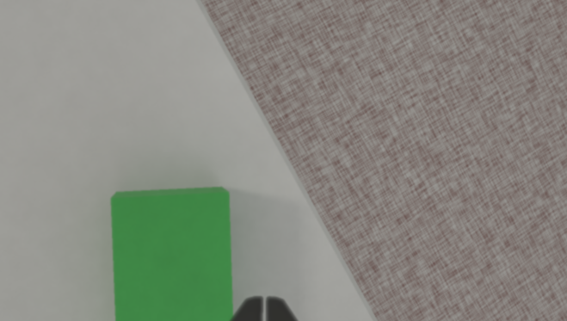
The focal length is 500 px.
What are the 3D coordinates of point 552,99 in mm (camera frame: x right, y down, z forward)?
(567, -129, 1054)

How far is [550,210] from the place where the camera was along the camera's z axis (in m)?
1.062

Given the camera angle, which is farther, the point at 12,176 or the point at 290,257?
the point at 290,257

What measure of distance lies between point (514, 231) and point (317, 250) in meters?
0.991

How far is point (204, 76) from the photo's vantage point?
0.166m

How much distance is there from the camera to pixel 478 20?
1006 millimetres

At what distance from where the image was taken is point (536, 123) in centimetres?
104.6

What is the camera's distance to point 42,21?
0.503 feet

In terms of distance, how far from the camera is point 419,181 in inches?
38.82

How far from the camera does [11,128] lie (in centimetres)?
15.2

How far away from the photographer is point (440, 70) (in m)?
0.989

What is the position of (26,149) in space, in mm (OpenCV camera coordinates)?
(-80, -3, 154)

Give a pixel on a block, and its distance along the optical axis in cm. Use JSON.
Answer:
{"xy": [170, 272], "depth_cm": 14.7}

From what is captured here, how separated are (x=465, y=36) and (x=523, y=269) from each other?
49.9 centimetres

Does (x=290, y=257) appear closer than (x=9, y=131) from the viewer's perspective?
No

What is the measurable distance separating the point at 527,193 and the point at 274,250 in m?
1.014

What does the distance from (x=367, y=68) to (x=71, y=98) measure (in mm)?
842
